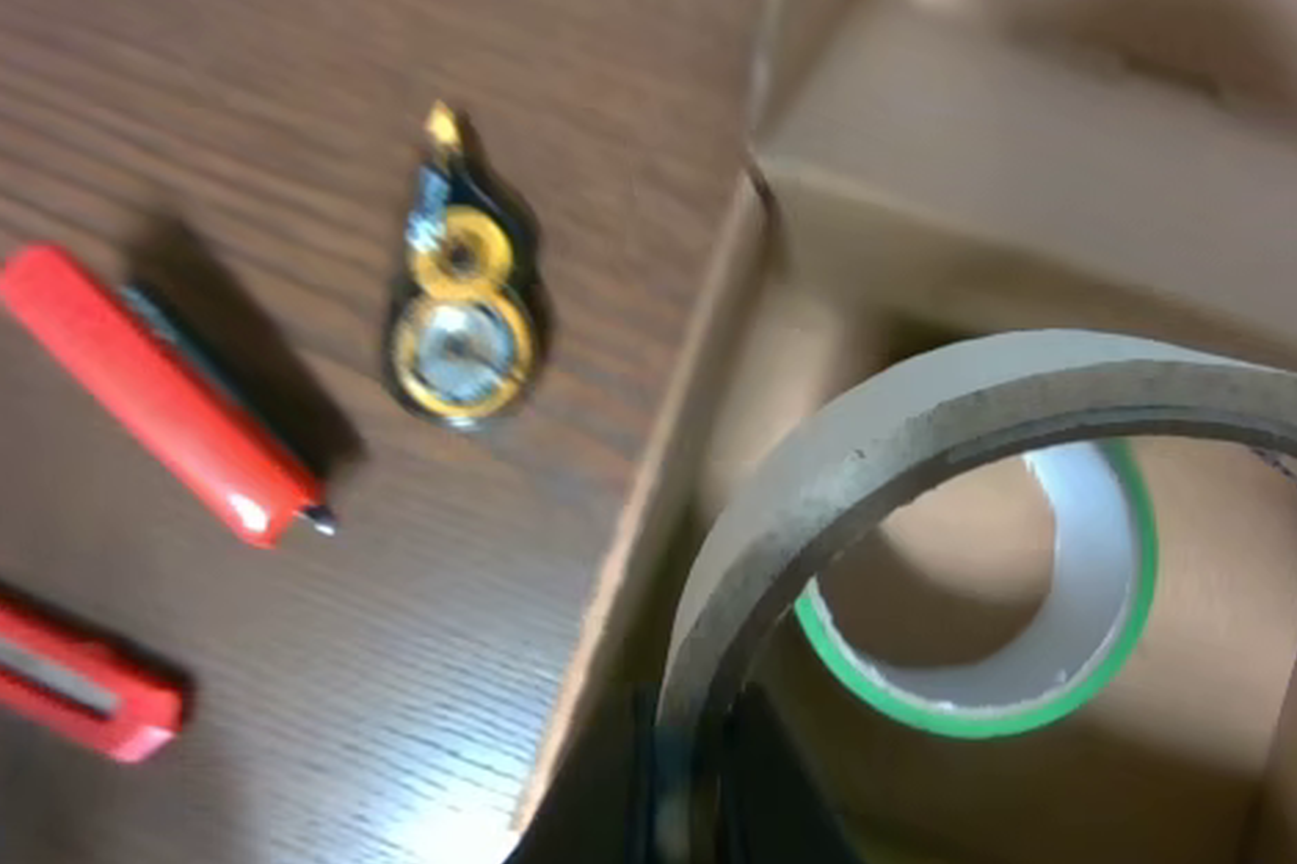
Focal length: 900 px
> Tell me how wide the red box cutter near (211,443) is.
2.3 cm
> Length of the red box cutter near (211,443)?
10.4 cm
> depth from camera for the red box cutter near (211,443)
23.9 cm
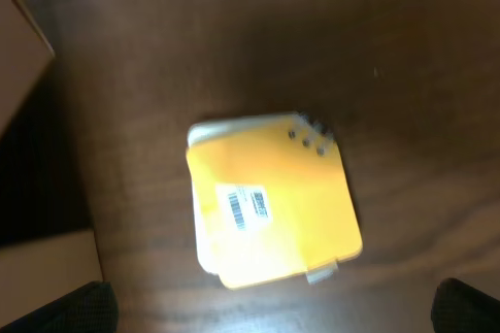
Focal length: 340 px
> Tell me how wide the yellow spiral notepad near (276,223) is.
8.3 cm
> depth from camera for the yellow spiral notepad near (276,223)
17.6 cm
